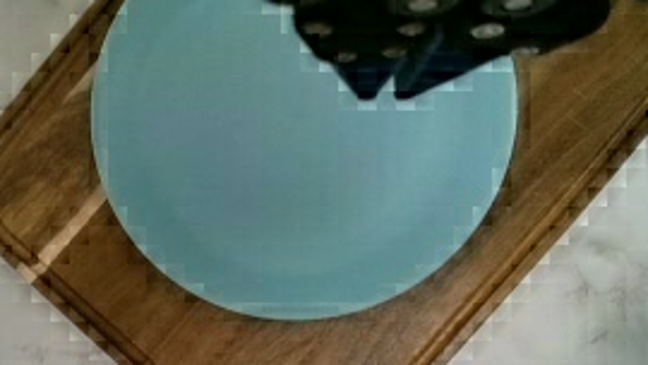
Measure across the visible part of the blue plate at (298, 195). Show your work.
Physical size ≈ 24.4 cm
Edges: (91, 115), (483, 212)
Size in the image = √((483 − 91)² + (212 − 115)²) = 404 px
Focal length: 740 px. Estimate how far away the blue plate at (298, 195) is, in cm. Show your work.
Distance = focal length × physical size / size in the image = 740 × 24.4 / 404 = 44.7 cm
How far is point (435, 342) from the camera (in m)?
0.45
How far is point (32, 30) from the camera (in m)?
0.50
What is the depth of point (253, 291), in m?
0.45
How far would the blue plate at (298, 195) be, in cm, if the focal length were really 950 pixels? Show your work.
Distance = focal length × physical size / size in the image = 950 × 24.4 / 404 = 57.4 cm
